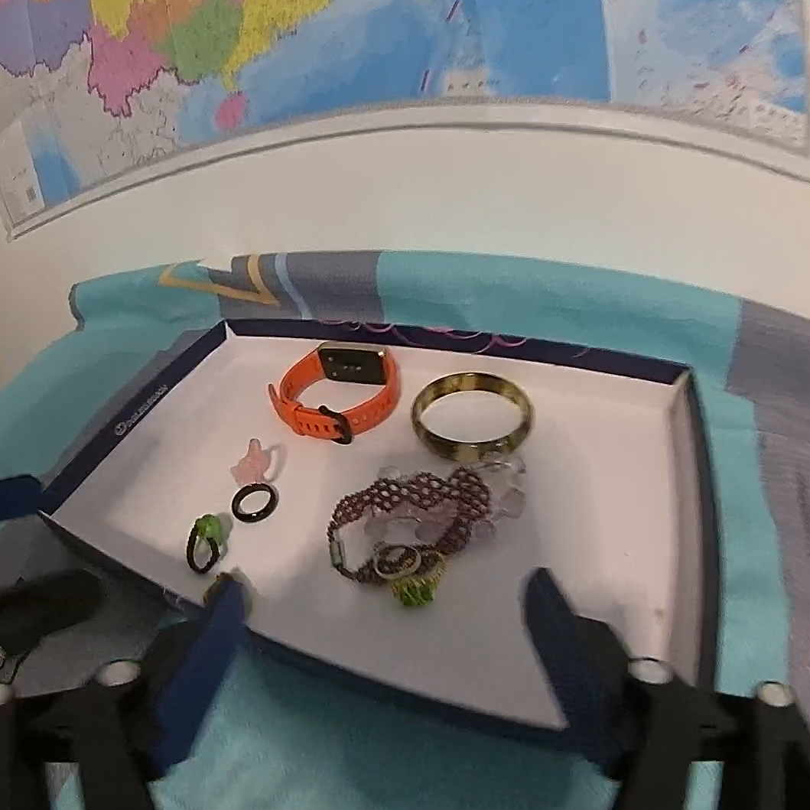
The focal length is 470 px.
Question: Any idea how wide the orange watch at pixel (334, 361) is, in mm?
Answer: 67 millimeters

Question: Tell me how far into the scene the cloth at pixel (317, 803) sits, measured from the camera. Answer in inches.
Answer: 4.7 inches or so.

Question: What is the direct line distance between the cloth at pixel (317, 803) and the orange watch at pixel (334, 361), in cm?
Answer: Straight line: 22.3 centimeters.

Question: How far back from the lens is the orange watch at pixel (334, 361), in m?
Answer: Roughly 0.267 meters.

